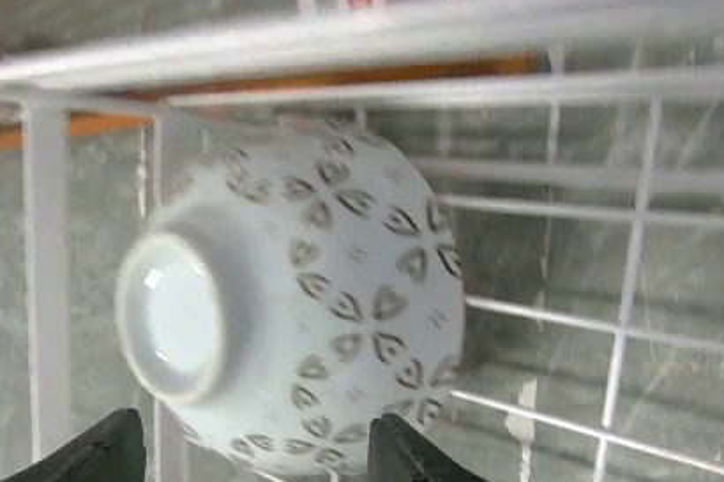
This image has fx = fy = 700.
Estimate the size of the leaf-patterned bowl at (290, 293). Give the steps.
True size ~ 10.0 cm
Edges: (278, 130), (301, 474)
Size in pixels = sqrt((301 - 278)**2 + (474 - 130)**2) = 345 px
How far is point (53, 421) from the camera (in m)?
0.255
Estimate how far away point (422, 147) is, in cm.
24.6
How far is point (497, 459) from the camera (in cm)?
24.2
